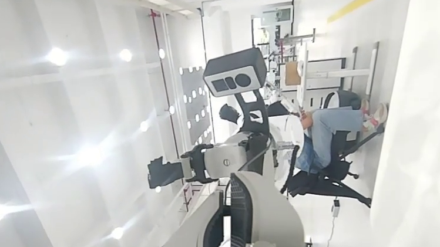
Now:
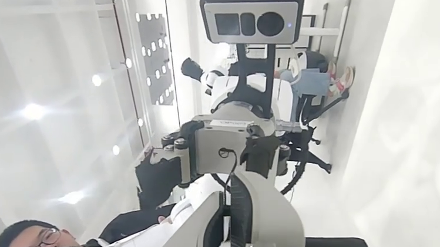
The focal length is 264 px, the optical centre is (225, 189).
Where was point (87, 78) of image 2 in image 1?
[136, 125]
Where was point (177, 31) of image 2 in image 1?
hidden
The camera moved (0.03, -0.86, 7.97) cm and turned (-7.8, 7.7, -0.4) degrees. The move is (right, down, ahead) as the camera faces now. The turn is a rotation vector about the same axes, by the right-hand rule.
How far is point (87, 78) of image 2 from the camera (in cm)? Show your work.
Match in image 1: (136, 125)
Lens distortion: small
With the camera's turn undone = (136, 125) rotated by (7.8, -7.7, 0.4) degrees = (90, 79)
Disparity in x = 90 - 87 = 3 px, too small to triangulate
Estimated depth: about 505.8 cm
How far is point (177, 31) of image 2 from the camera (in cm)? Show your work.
Match in image 1: hidden, so can't triangulate
Estimated depth: about 605.5 cm
